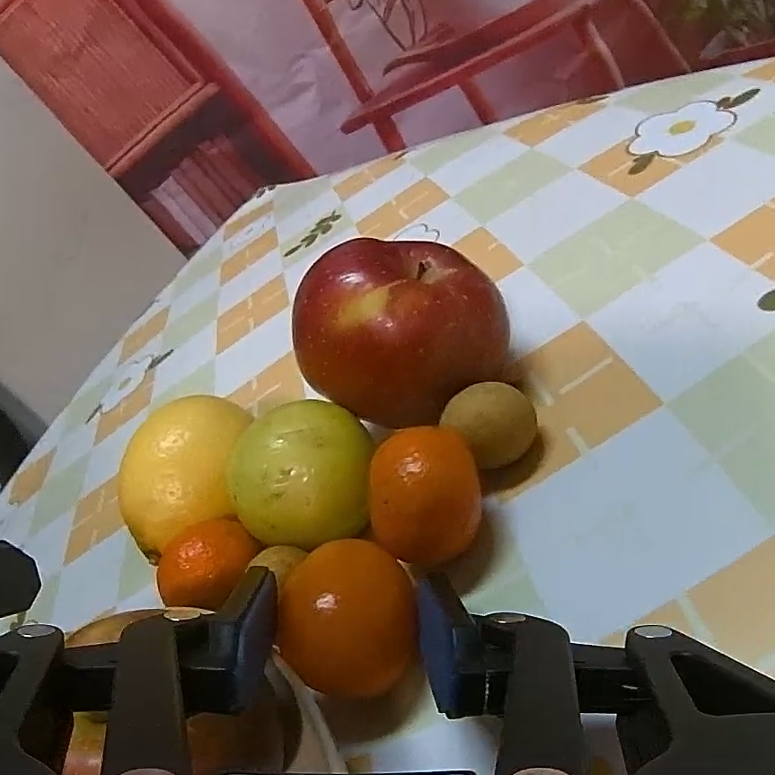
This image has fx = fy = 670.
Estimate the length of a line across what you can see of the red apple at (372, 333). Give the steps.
True span ≈ 6.8 cm
Endpoints: (291, 333), (510, 333)
Span in pixels = 510 - 291 = 219 px
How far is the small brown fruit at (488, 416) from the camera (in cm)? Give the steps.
True span ≈ 2.5 cm
Endpoints: (464, 390), (524, 455)
Span in pixels = √((524 - 464)² + (455 - 390)²) = 88 px
Depth = focal length × true span / span in pixels = 670 × 2.5 / 88 = 19.0 cm
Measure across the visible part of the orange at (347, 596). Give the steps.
True span ≈ 3.6 cm
Endpoints: (347, 539), (347, 699)
Span in pixels = 699 - 539 = 160 px
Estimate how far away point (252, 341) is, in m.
0.371
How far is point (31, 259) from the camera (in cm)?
113.1
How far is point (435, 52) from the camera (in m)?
0.734
